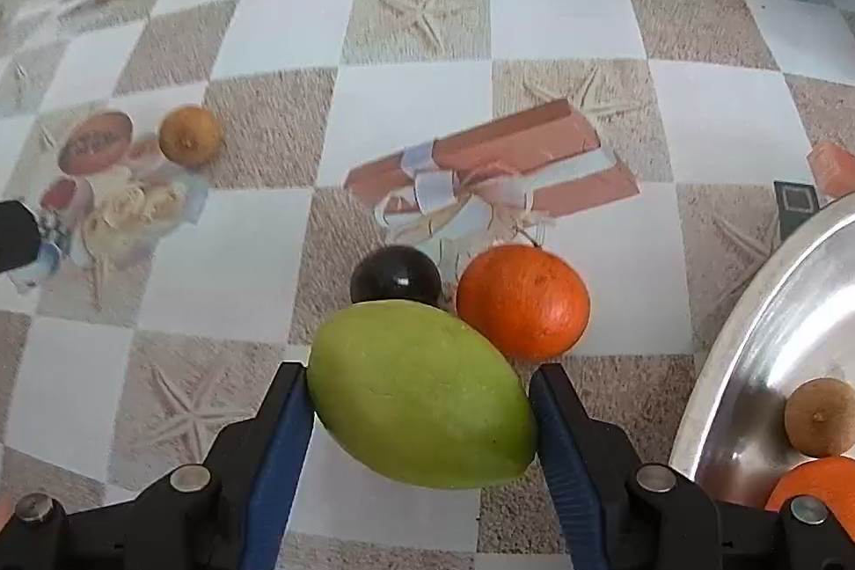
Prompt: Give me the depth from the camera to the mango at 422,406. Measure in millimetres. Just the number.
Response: 99

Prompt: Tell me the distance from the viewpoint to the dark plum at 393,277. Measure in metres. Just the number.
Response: 0.154

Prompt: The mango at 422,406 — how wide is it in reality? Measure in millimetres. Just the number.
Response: 44

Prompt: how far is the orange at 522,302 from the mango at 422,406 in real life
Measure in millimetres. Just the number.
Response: 48

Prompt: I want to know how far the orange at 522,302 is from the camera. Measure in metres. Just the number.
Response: 0.136

